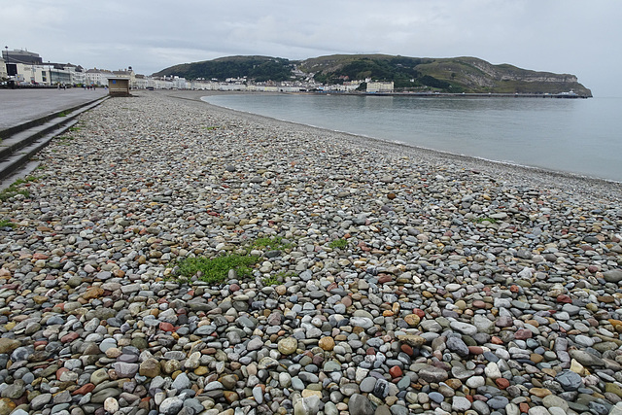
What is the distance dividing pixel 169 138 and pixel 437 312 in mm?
12861

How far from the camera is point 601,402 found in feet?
9.11

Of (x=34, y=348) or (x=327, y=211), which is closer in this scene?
(x=34, y=348)

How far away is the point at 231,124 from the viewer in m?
19.8

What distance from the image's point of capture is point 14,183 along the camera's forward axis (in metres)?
7.20

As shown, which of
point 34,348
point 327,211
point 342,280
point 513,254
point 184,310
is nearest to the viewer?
point 34,348

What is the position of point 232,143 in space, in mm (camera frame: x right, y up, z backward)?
(-2880, 2362, -13555)

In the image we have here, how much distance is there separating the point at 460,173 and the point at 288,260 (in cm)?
722

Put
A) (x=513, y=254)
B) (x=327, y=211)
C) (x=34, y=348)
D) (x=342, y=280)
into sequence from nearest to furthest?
(x=34, y=348) → (x=342, y=280) → (x=513, y=254) → (x=327, y=211)

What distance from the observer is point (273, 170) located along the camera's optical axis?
9.58 metres

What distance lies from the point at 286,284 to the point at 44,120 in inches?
583

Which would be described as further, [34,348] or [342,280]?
[342,280]

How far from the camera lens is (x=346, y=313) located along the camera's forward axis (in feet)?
12.7

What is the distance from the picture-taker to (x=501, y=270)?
4.79 m

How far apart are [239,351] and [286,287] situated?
46.1 inches

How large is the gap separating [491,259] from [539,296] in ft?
3.17

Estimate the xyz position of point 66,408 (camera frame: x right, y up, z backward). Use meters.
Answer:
(-1.70, -1.40, -2.56)

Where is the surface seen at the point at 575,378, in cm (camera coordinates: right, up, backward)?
(216, -139, -300)

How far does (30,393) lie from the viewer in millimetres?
2662

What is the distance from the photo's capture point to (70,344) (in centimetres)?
316

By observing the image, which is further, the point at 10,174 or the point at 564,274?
the point at 10,174

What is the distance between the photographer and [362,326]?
3.64 meters

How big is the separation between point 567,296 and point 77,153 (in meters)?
11.9
